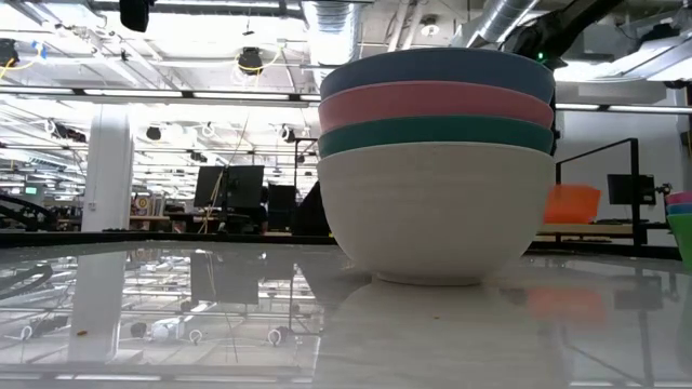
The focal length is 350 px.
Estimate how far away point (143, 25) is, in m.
0.430
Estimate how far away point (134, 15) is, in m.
0.421
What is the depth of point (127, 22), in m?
0.424
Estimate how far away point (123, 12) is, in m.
0.419
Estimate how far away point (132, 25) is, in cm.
42.6
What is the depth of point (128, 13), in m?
0.418
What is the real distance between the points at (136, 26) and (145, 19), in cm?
1.3
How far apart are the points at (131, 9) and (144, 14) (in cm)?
1.4
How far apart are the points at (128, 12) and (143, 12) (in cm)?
1.6
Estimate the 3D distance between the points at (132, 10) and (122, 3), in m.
0.012
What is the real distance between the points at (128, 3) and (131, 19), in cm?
1.8
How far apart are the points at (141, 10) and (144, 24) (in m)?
0.016
